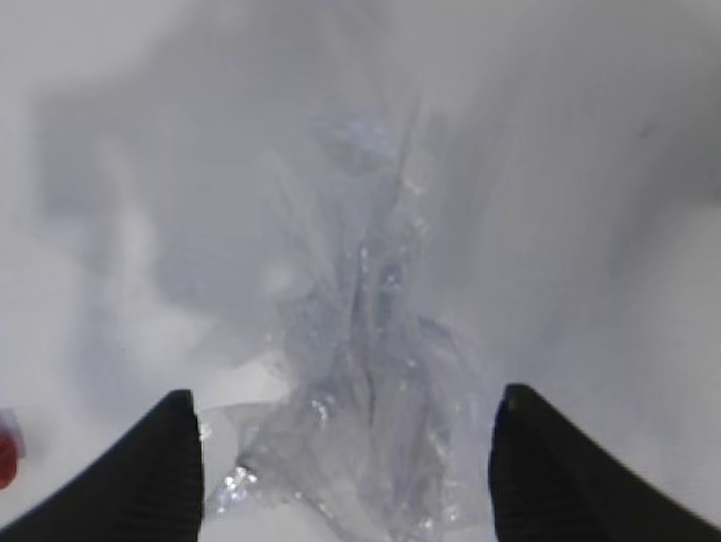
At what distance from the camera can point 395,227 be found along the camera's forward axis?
0.506 feet

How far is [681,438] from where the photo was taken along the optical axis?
17.0cm

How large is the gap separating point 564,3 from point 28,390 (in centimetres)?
15.0

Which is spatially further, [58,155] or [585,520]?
[58,155]

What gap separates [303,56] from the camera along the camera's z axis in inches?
5.68

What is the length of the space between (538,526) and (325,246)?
0.08m

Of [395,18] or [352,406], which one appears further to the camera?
[352,406]

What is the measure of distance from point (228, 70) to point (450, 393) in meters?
0.09

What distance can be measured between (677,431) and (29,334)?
158 millimetres

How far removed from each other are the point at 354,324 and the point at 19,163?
0.08 meters

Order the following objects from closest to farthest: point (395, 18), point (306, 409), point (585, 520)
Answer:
point (585, 520) → point (395, 18) → point (306, 409)

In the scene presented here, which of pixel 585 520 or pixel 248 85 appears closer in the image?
pixel 585 520

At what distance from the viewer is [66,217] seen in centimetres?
15.1

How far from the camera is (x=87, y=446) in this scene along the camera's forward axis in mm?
165

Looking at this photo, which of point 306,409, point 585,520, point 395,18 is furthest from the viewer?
point 306,409

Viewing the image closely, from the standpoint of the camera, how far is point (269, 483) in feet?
0.56

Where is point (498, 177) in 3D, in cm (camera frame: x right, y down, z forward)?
(3.1, -2.1, 15.2)

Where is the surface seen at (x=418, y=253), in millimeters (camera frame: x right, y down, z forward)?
(14, -4, 156)

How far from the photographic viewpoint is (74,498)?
0.272ft

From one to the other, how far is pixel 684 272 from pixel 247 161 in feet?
0.34

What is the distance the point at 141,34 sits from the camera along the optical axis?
14.2 cm

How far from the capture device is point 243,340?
160mm

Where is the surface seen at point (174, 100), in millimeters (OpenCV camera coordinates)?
(-40, -37, 146)
